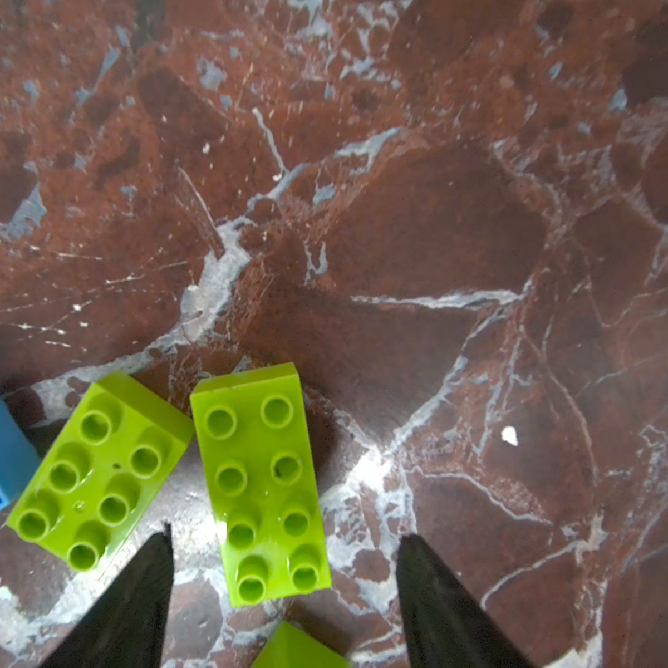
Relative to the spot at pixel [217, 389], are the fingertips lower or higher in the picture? Lower.
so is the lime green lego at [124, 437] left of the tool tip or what Yes.
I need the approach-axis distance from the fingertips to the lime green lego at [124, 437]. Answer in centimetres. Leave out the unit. 2.1
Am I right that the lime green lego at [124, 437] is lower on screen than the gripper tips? No.
